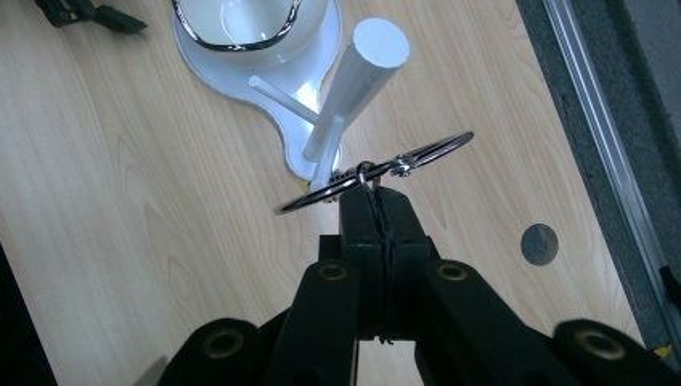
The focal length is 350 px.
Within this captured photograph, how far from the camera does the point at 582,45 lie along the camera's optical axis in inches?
43.81

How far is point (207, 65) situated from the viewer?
340mm

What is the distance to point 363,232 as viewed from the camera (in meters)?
0.085

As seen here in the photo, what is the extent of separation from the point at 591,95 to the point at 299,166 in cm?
117.9

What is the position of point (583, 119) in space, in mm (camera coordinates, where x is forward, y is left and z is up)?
(1121, -789, 235)

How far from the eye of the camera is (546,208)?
0.413 metres

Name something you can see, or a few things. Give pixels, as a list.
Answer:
- metal key ring [373,172]

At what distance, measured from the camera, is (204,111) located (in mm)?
350

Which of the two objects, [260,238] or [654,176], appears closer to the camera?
[260,238]

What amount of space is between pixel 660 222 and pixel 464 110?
1.213m

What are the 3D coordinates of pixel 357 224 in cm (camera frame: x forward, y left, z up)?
(8.9, -0.4, -0.8)

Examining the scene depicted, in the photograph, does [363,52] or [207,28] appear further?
[207,28]

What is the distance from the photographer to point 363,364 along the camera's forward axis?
0.368 meters

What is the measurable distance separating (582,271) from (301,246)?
33.9 cm

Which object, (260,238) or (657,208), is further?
(657,208)

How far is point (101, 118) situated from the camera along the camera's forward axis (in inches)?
13.12

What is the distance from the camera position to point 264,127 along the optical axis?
1.181ft

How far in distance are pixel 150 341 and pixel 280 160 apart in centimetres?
21.6
